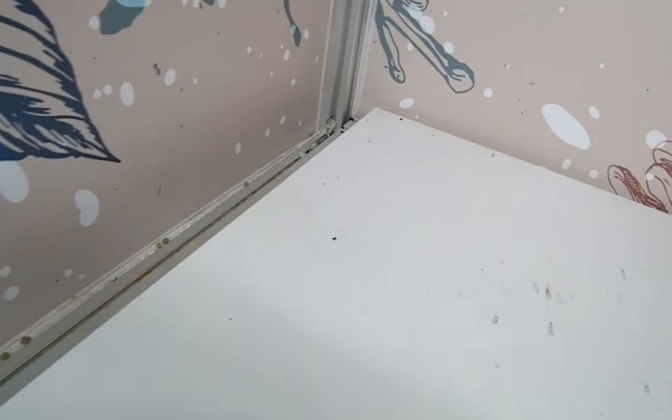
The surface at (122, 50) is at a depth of 293 mm.
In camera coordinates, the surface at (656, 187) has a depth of 467 mm.
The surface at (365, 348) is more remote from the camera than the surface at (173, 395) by 38 mm.
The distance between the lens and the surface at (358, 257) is 328 mm.
